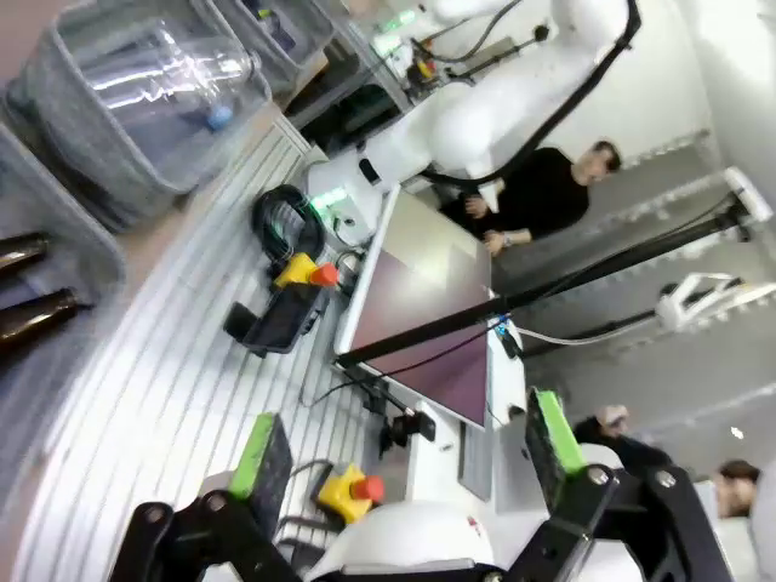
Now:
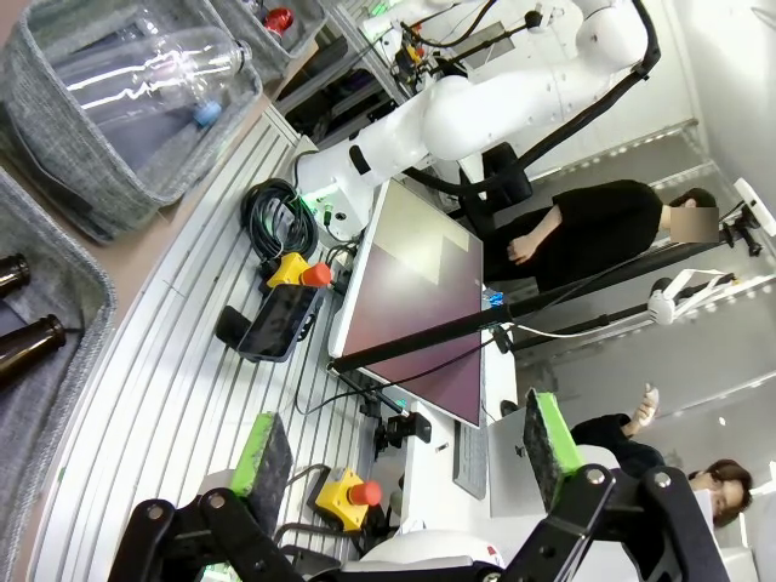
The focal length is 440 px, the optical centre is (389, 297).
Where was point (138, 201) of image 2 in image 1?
[153, 190]
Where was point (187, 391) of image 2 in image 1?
[193, 380]
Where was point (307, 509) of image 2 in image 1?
[309, 503]
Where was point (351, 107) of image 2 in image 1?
[364, 123]
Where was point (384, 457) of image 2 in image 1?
[389, 456]
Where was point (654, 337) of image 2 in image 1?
[667, 348]
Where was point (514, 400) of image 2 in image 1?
[523, 406]
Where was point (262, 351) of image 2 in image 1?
[268, 343]
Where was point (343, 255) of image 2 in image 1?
[352, 259]
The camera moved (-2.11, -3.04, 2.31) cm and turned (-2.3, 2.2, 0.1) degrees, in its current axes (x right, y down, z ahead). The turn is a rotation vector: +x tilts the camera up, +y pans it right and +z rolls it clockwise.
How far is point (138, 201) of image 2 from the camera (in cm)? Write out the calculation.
Match in image 1: (153, 190)
Lens distortion: too large to triangulate
Estimated depth ≈ 30.0 cm
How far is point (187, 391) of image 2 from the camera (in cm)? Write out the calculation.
Match in image 1: (193, 380)
Lens distortion: too large to triangulate
Estimated depth ≈ 52.9 cm
